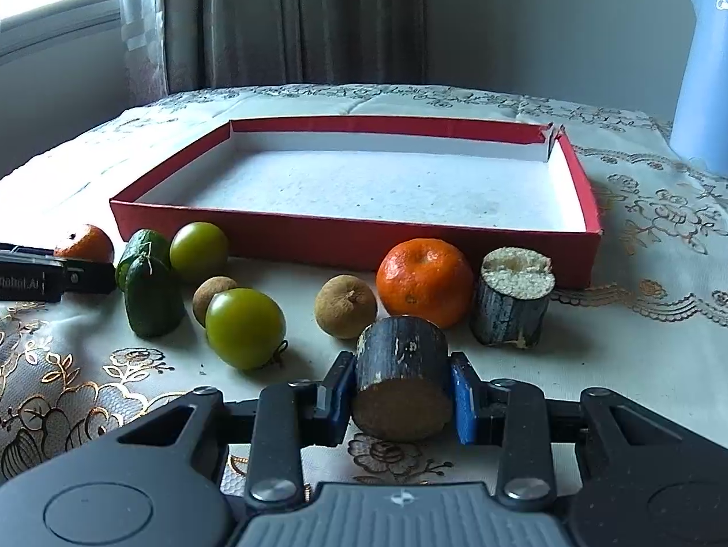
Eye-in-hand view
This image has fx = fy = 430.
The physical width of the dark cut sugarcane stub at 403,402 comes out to 0.025 m.
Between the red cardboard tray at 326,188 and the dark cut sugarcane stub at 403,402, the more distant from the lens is the red cardboard tray.
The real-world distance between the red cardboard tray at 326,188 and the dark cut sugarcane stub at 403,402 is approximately 0.234 m.
